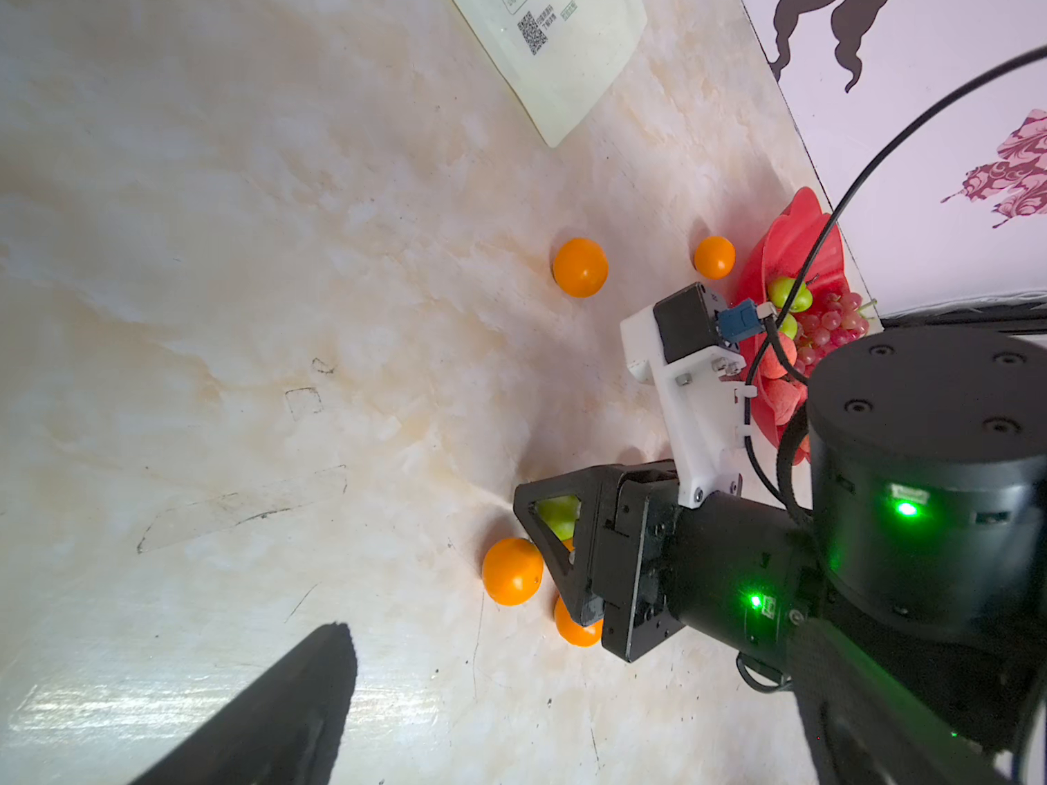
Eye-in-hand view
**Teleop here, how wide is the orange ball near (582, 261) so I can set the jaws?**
about 0.032 meters

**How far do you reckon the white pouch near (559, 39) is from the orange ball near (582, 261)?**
about 0.120 meters

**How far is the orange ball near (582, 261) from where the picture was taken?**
about 0.268 meters

